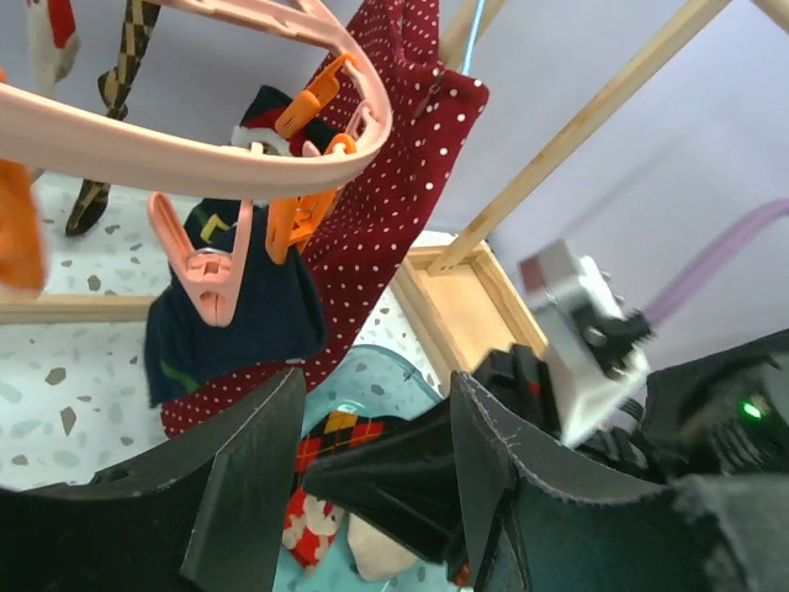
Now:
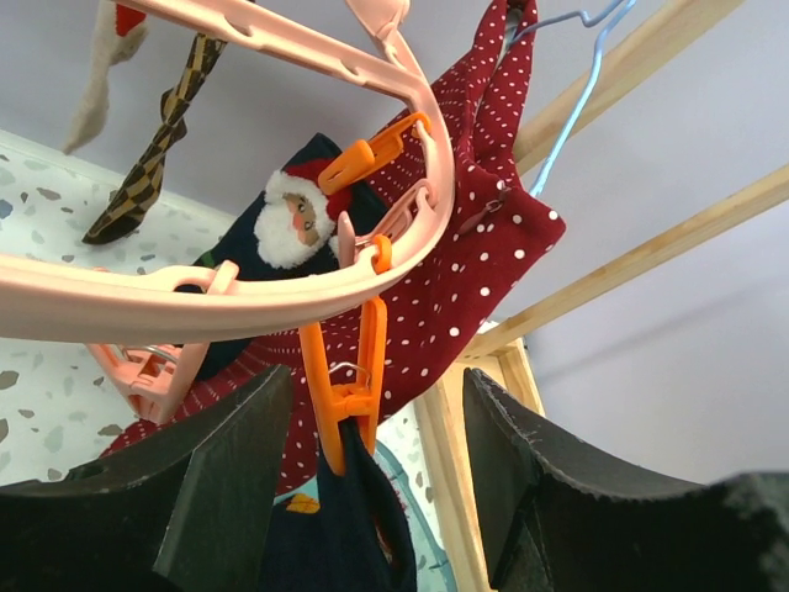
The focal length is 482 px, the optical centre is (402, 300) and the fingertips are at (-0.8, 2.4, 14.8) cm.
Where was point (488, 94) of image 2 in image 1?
[407, 13]
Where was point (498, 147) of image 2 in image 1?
[426, 54]
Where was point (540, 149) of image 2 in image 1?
[460, 49]
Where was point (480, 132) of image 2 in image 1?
[408, 47]
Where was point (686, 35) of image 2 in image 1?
out of view
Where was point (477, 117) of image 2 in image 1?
[403, 35]
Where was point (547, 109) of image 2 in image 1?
[459, 12]
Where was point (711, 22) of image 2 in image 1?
out of view
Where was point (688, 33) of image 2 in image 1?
out of view
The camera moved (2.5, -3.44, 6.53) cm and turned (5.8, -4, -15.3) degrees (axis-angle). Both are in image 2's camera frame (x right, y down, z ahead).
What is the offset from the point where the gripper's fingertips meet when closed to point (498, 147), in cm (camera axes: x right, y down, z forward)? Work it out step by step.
Match in image 1: (426, 54)
Lens distortion: small, but the point shifts too little to triangulate reliably
Depth by eye ≈ 28.7 cm
Right of the camera = (x − centre x) × depth / focal length = (498 − 402) × 28.7 / 482 = 5.7 cm
Down from the camera = (y − centre y) × depth / focal length = (147 − 300) × 28.7 / 482 = -9.1 cm
Offset = (right, down, depth) − fingertips = (5.7, -9.1, 28.7) − (-0.8, 2.4, 14.8) = (6.5, -11.5, 13.9) cm
Is that point where the fingertips would close? no
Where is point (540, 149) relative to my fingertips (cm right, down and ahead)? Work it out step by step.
Match in image 1: (460, 49)
Lens distortion: small, but the point shifts too little to triangulate reliably
Depth by eye ≈ 29.7 cm
Right of the camera = (x − centre x) × depth / focal length = (540 − 402) × 29.7 / 482 = 8.5 cm
Down from the camera = (y − centre y) × depth / focal length = (149 − 300) × 29.7 / 482 = -9.3 cm
Offset = (right, down, depth) − fingertips = (8.5, -9.3, 29.7) − (-0.8, 2.4, 14.8) = (9.3, -11.7, 14.9) cm
Is that point where the fingertips would close? no
